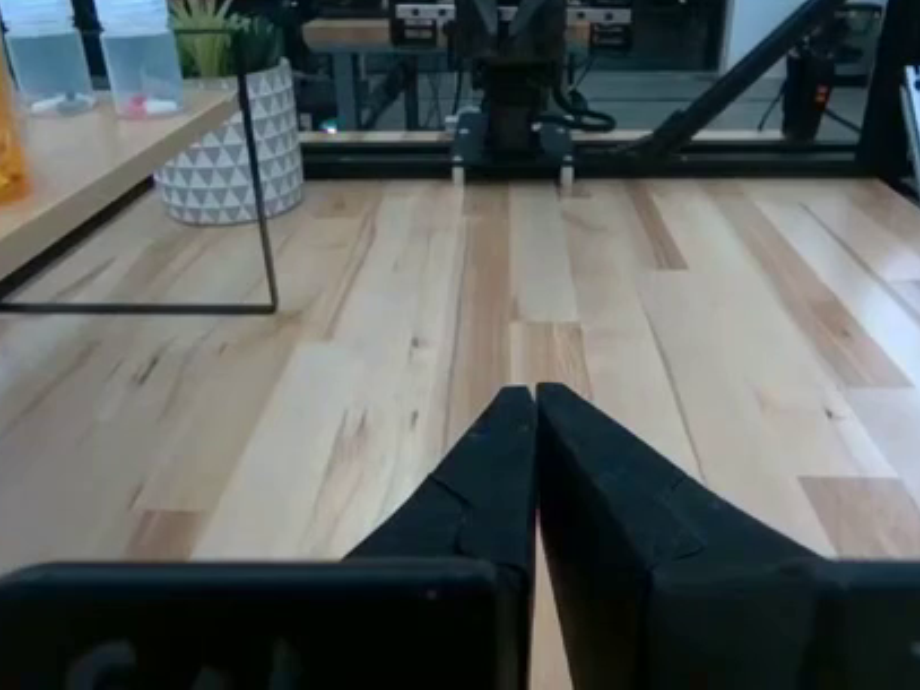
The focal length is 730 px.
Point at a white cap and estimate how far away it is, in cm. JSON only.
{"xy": [129, 3], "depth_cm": 35.0}
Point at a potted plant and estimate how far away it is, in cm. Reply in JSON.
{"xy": [206, 182], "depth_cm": 62.0}
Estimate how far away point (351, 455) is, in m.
0.356
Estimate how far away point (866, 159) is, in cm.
71.9
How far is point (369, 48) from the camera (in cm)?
194.5
